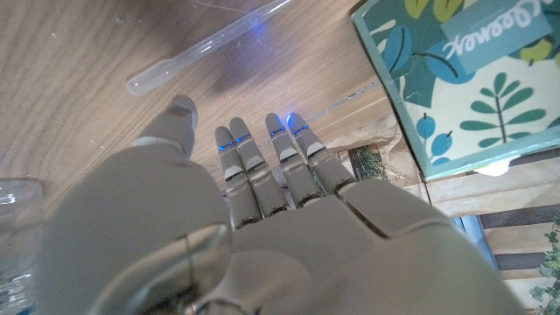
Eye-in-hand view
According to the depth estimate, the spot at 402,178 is 49.4 cm from the camera.
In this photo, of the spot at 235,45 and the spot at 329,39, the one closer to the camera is the spot at 235,45.
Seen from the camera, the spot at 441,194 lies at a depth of 45.3 cm.
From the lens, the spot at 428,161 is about 13.0 cm away.
